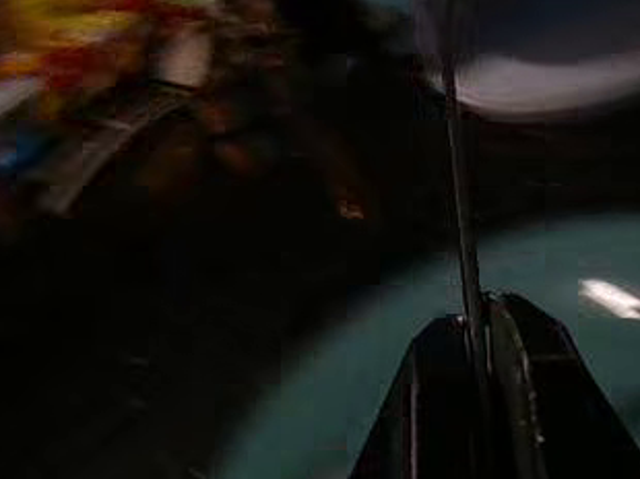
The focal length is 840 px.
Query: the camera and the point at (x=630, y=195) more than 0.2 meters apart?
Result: Yes.
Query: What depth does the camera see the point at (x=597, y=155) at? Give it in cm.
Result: Looks like 38.6 centimeters.
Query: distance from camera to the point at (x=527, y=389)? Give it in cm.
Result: Looks like 8.2 centimeters.
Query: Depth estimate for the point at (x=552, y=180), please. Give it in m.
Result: The camera is 0.385 meters from the point at (x=552, y=180).
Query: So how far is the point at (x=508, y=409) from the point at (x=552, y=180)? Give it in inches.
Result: They're about 12.5 inches apart.
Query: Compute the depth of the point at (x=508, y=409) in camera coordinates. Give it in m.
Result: Somewhere near 0.085 meters.
